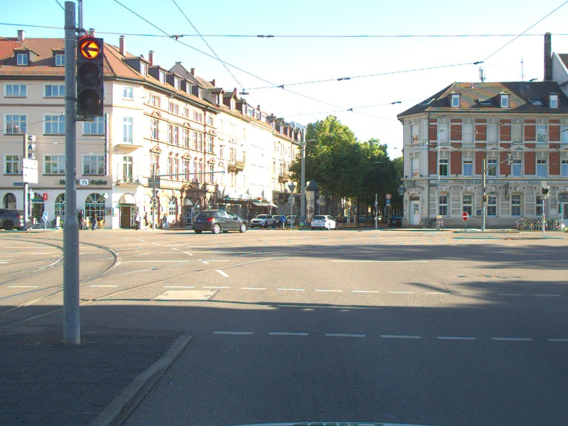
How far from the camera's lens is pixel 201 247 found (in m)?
22.7

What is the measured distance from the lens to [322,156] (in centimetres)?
6631

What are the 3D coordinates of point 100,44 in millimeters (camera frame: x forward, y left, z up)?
(6184, 1947, 1711)

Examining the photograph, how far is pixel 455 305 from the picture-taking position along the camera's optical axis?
30.3 feet

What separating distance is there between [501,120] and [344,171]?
19047 millimetres

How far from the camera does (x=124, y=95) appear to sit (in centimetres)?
5830

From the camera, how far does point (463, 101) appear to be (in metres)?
58.6

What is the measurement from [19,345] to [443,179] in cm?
5446

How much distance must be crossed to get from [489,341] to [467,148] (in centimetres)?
5319

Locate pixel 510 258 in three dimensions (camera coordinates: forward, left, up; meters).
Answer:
(17.88, -7.17, -1.38)

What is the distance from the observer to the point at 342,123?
69610 mm

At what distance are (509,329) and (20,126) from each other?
195ft

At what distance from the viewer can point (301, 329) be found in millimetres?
7272

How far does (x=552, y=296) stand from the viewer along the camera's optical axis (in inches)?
411

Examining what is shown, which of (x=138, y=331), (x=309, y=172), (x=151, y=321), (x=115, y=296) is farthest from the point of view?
(x=309, y=172)

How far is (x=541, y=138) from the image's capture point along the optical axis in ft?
188

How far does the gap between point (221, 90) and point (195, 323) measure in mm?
72950

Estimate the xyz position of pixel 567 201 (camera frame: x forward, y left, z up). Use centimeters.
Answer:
(5724, -2882, 116)

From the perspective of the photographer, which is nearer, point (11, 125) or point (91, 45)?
point (91, 45)

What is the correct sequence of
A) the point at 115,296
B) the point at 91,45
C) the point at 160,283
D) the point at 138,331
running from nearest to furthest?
the point at 91,45 → the point at 138,331 → the point at 115,296 → the point at 160,283

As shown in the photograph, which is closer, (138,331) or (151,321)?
(138,331)

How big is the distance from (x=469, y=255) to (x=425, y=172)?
1564 inches

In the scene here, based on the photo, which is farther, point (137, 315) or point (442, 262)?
point (442, 262)
